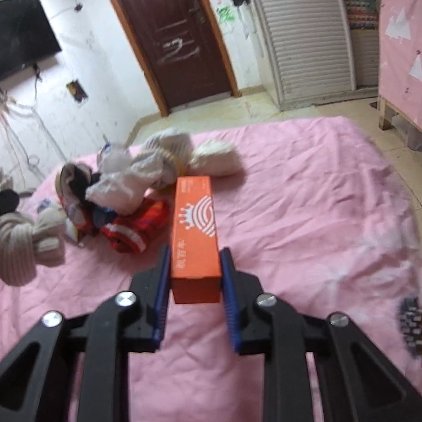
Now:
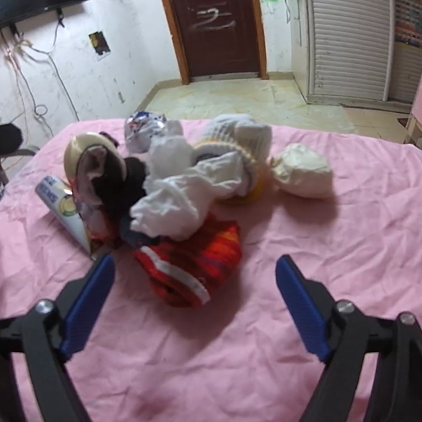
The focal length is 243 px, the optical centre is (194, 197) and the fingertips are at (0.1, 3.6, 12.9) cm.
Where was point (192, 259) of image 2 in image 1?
[131, 222]
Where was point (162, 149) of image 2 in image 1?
[108, 160]
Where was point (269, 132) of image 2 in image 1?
[187, 136]
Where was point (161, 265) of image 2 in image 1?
[112, 228]
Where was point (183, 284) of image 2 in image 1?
[124, 234]
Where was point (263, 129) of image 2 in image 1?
[180, 135]
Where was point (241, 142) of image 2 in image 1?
[165, 147]
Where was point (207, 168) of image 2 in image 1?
[138, 167]
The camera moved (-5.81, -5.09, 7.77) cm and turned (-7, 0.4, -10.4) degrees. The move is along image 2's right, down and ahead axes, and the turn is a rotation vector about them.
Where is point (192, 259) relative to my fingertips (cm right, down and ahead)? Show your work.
Same point in image 1: (131, 222)
Lens distortion: small
Without the rotation = (131, 222) rotated by (7, -0.4, 10.4) degrees = (129, 180)
Disparity in y = 180 - 259 = -79 px
Pixels from centre = 180 - 197 = -17 px
Depth = (focal length × move down - pixels from centre × move ahead) / disparity = (243 × (-5.09) - (-17) × 7.77) / (-79) = (-1236.87 - (-132.09)) / (-79) = -1104.78 / (-79) = 14.0 cm
Right of the camera = (x - centre x) × depth / focal length = (192 - 194) × 14.0 / 243 = -0.1 cm
Down from the camera = (y - centre y) × depth / focal length = (259 - 197) × 14.0 / 243 = 3.6 cm
Offset = (right, down, depth) - fingertips = (-0.1, 3.6, 14.0) - (0.1, 3.6, 12.9) = (-0.2, 0.0, 1.1) cm
Between the fingers? maybe
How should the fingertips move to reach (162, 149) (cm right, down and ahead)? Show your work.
Same point in image 1: (108, 160)
Lens distortion: too large to triangulate
Estimated depth ≈ 14.5 cm
Right of the camera = (x - centre x) × depth / focal length = (162 - 194) × 14.5 / 243 = -1.9 cm
Down from the camera = (y - centre y) × depth / focal length = (149 - 197) × 14.5 / 243 = -2.9 cm
Offset = (right, down, depth) - fingertips = (-1.9, -2.9, 14.5) - (0.1, 3.6, 12.9) = (-2.0, -6.5, 1.6) cm
Between the fingers? no
